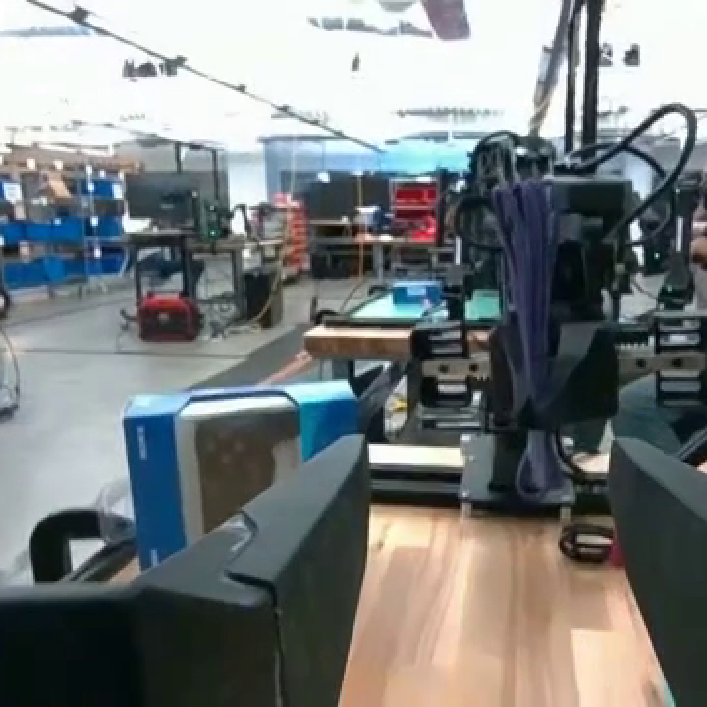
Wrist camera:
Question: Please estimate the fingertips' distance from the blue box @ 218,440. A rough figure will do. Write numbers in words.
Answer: forty-five centimetres

